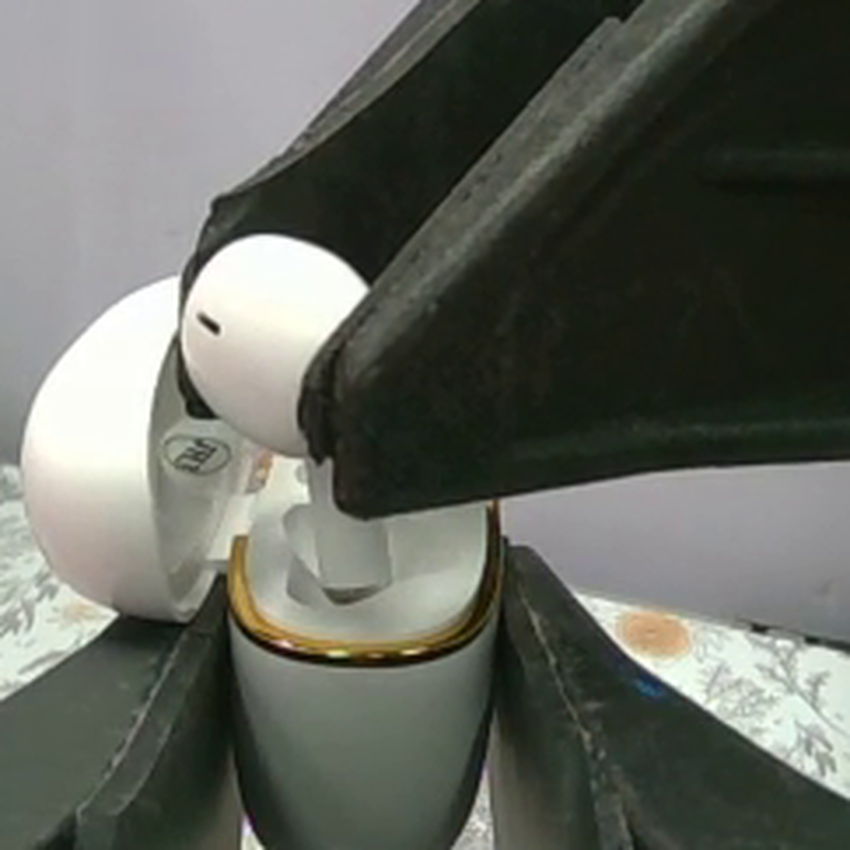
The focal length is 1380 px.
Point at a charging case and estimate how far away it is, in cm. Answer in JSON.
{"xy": [358, 694], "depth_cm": 10.6}
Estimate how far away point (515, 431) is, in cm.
10.2
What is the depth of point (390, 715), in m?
0.107
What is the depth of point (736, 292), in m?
0.107
